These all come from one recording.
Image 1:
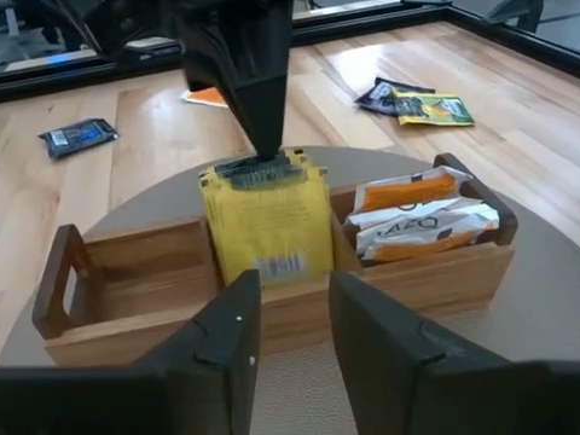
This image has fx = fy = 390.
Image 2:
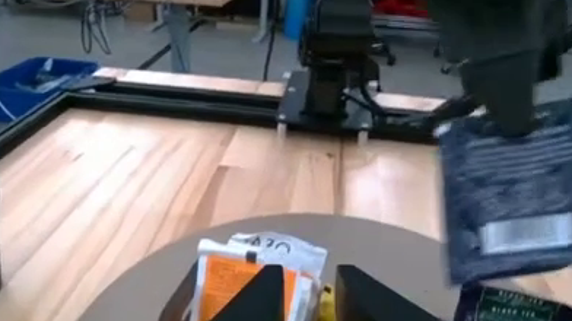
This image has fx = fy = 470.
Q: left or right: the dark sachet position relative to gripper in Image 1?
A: Left
